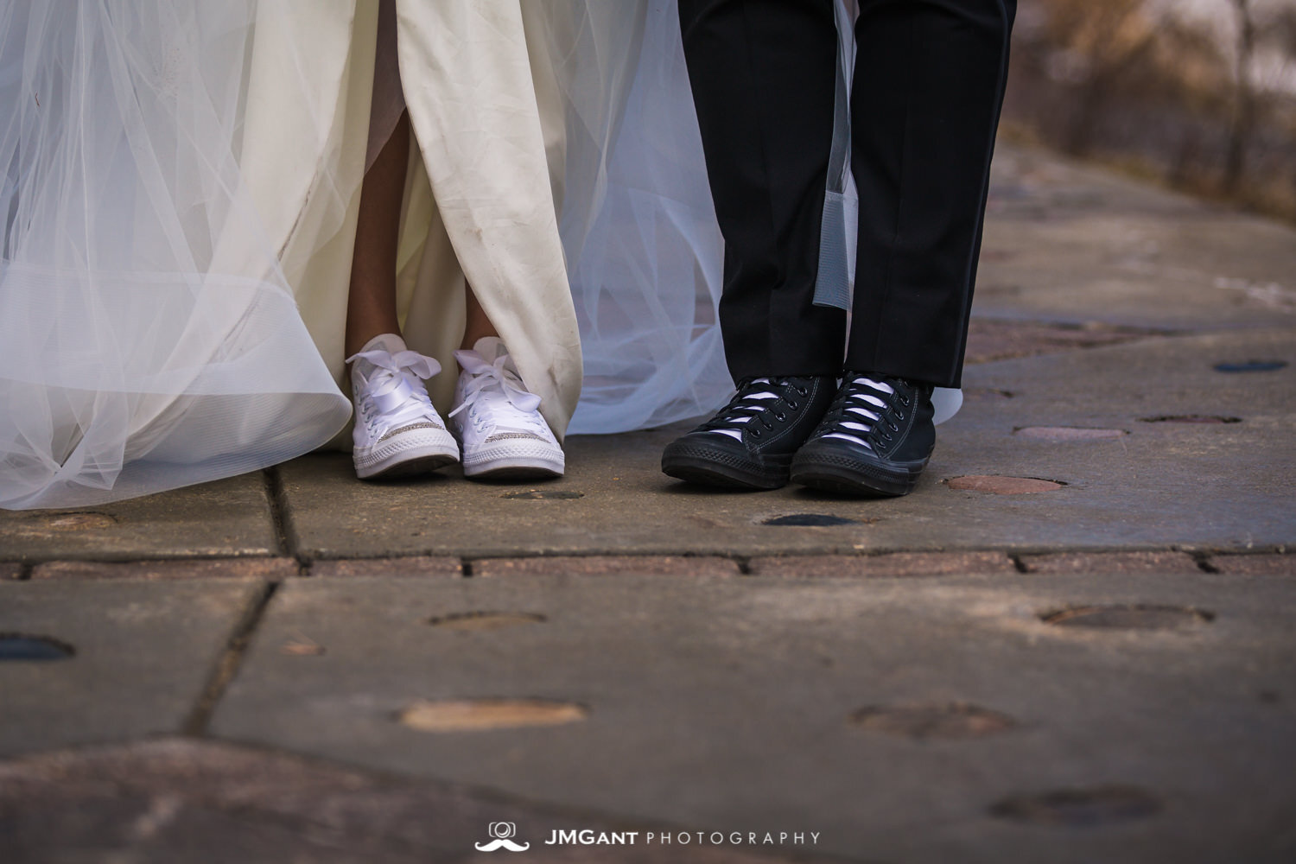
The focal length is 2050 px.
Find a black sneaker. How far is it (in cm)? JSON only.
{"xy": [752, 434], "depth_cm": 178.9}
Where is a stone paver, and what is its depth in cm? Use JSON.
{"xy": [168, 568], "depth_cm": 154.4}
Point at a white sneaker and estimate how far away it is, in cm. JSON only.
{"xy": [396, 412], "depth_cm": 180.5}
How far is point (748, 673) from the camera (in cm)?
134.2
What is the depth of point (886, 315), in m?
1.80
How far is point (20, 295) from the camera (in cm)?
171.3
